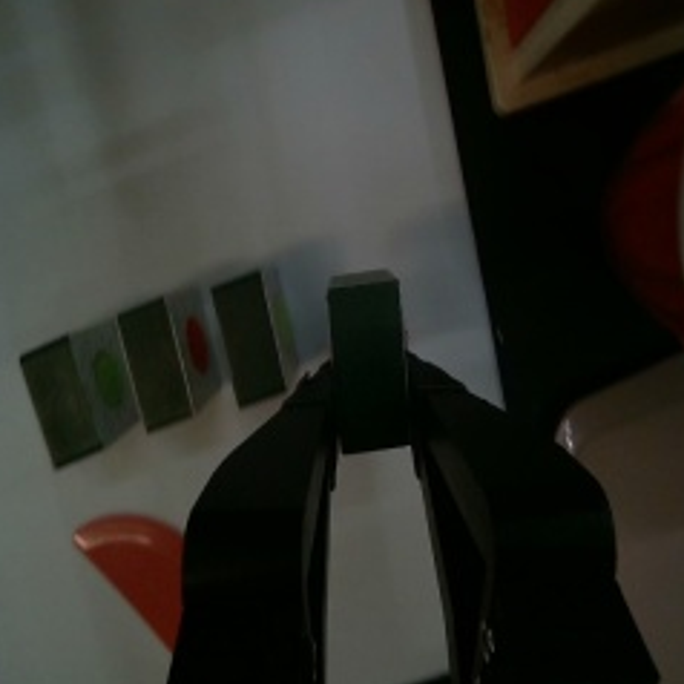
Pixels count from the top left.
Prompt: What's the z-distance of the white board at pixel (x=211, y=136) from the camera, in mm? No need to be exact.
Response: I'd estimate 194mm.

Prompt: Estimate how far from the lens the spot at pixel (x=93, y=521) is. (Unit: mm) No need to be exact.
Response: Looks like 218mm.

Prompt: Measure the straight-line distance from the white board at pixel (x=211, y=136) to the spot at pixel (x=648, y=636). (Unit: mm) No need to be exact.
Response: Approximately 275mm.

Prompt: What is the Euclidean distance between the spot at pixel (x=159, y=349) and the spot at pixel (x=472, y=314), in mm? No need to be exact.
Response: It comes to 132mm.

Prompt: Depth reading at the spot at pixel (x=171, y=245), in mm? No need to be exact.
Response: 200mm.

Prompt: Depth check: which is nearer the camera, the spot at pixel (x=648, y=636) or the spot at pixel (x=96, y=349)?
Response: It looks like the spot at pixel (x=96, y=349) is nearer.

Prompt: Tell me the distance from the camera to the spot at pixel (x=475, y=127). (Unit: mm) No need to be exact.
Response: 192mm, roughly.

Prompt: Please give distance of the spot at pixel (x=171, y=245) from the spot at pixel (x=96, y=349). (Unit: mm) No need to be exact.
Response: About 45mm.

